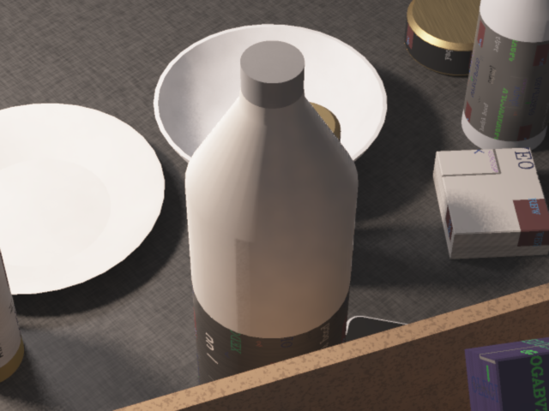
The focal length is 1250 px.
Input: Compare the bottle at 269,223 with the can at 442,34: which one is closer to the camera? Use a full sentence.
Output: Measured from the camera, the closer of the bottle at 269,223 and the can at 442,34 is the bottle.
Input: For this image, determine the depth of the box at 491,203. Use a full sentence.
Output: The picture puts the box at 491,203 at a depth of 89.9 centimeters.
Input: What's the depth to the point at 51,169? Use a full sentence.
Output: The point at 51,169 lies at roughly 95.4 centimeters from the camera.
Input: Give me the range from the camera to the point at 222,76. Use a full sentence.
Output: The distance from the camera to the point at 222,76 is 99.9 centimeters.
Input: What's the distance to the point at 184,241 from the camera position? Use a full sentence.
Output: The depth of the point at 184,241 is 91.1 centimeters.
Input: Please tell me the depth of the point at 541,138 as seen from the camera. Use a full sentence.
Output: The distance from the camera to the point at 541,138 is 97.7 centimeters.
Input: Estimate depth: the point at 402,258. Use a full sentence.
Output: The point at 402,258 has a depth from the camera of 90.1 centimeters.
